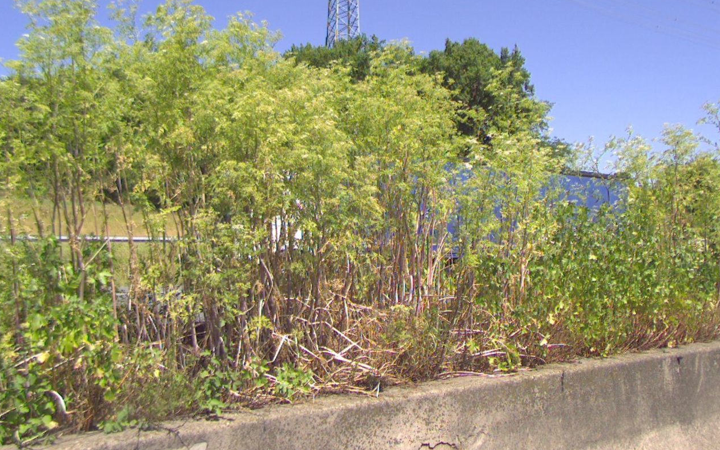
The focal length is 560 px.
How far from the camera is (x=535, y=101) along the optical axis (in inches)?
134

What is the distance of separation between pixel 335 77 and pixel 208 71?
30.9 inches

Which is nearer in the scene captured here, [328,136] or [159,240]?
[159,240]

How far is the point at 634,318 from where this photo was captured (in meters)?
3.70

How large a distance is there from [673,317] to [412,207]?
6.27 ft

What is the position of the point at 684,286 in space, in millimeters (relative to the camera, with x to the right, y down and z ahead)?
(2317, 424, 4229)

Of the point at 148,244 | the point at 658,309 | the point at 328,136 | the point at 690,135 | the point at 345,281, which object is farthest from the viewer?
the point at 690,135

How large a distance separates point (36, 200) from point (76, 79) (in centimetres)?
47

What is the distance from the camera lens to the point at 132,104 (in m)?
2.61

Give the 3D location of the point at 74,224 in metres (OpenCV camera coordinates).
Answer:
(-1.14, 0.00, 2.17)

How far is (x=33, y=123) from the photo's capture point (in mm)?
1861

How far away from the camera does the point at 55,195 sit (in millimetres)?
2235

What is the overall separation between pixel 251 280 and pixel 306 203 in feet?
1.36

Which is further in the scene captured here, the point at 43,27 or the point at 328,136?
the point at 328,136

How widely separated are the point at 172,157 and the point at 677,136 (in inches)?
148

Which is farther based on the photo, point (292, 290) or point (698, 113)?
point (698, 113)

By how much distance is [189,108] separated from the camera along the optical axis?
93.5 inches

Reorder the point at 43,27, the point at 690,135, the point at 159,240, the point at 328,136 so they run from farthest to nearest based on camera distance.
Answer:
the point at 690,135 > the point at 328,136 > the point at 159,240 > the point at 43,27

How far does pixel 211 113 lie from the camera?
94.3 inches

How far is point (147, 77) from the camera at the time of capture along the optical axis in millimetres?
2644

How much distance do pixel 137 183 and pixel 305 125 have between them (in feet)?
2.51

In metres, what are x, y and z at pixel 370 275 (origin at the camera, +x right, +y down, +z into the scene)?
(0.06, 0.29, 3.40)

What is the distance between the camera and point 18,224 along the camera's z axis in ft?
7.73
